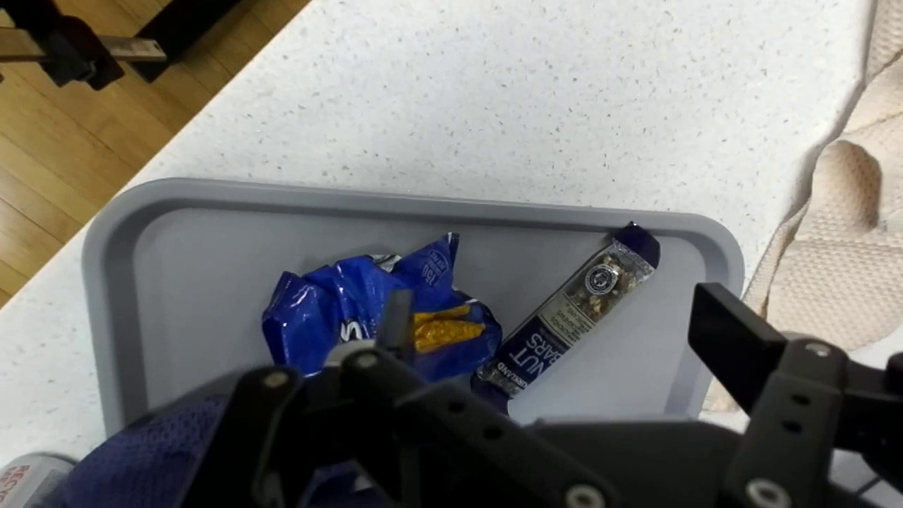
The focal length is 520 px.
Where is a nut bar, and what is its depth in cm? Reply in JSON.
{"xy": [564, 318], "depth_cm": 33.8}
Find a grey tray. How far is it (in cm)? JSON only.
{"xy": [197, 275], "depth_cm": 31.0}
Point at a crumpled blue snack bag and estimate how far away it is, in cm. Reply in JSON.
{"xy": [318, 310], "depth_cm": 28.2}
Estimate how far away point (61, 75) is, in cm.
31.0
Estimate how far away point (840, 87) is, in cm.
33.5
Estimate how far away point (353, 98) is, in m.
0.29
